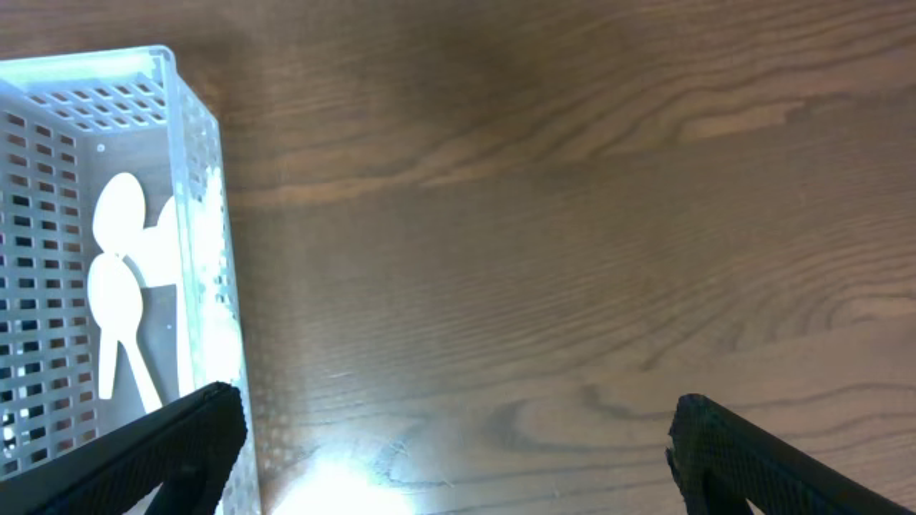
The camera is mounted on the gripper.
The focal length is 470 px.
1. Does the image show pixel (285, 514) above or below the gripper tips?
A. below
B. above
A
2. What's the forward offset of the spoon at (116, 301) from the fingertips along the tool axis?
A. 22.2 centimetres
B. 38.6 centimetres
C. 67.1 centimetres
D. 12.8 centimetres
A
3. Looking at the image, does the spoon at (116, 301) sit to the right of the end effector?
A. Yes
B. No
B
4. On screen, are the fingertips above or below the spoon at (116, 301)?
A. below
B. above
A
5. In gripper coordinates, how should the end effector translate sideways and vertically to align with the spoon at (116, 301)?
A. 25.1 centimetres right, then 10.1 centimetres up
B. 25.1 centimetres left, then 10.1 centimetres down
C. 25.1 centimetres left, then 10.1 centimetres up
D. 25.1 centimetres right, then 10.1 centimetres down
B
